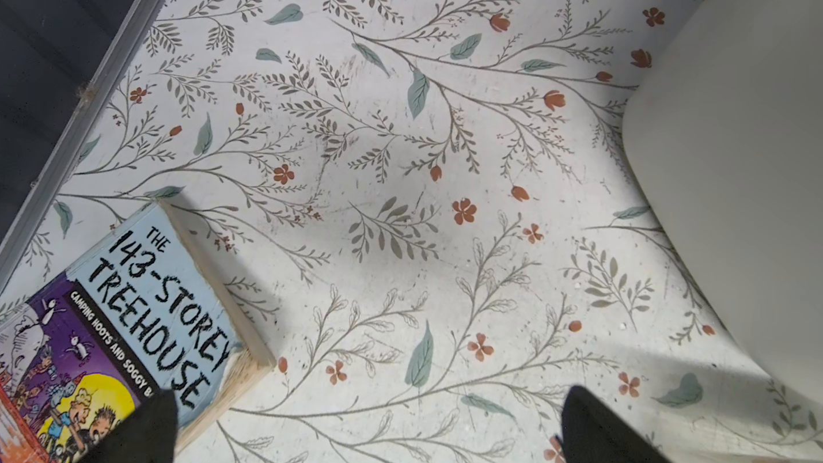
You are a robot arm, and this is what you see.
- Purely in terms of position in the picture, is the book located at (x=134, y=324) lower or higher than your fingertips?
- higher
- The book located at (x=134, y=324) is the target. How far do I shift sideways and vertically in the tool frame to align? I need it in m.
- left by 0.132 meters, down by 0.078 meters
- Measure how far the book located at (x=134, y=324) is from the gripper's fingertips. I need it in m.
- 0.188 meters
